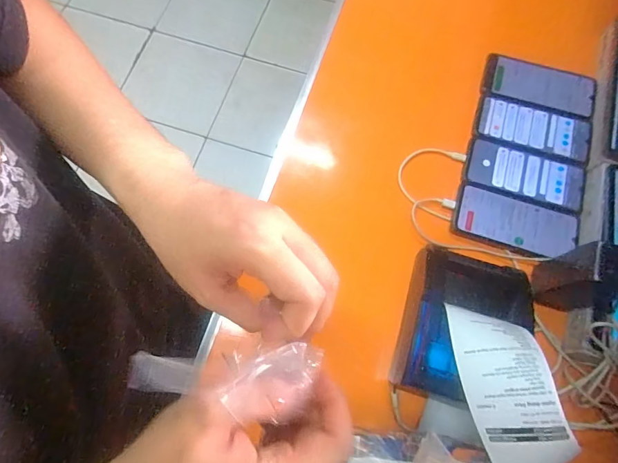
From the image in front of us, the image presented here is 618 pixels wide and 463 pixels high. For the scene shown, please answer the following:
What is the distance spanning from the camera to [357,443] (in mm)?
423

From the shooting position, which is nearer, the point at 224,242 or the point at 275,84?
the point at 224,242

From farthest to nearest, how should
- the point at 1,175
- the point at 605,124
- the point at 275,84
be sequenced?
1. the point at 275,84
2. the point at 605,124
3. the point at 1,175

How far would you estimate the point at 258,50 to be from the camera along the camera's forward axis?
5.218 feet

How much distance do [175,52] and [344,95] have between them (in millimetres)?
790

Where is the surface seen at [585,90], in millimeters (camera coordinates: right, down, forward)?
(391, -199, 579)

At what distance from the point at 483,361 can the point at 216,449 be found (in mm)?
271

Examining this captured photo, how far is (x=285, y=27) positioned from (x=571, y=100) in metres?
1.262

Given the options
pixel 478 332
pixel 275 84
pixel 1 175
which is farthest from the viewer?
pixel 275 84

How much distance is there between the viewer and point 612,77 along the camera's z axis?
0.566 meters

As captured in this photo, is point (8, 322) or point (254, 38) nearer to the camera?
point (8, 322)

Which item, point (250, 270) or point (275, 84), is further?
point (275, 84)

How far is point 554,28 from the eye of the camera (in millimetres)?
988

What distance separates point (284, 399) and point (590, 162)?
525 millimetres

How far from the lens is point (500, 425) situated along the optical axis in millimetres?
371

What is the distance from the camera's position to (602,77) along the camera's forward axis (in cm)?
57.6

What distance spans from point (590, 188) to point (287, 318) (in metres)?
0.492

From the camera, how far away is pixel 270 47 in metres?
1.582

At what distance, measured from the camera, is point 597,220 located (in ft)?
1.682

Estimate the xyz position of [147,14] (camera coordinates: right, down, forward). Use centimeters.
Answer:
(-65.5, -88.2, 166.1)

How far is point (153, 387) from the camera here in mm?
203

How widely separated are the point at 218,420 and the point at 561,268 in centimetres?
45.2

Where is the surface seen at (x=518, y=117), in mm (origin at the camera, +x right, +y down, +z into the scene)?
(297, -163, 582)
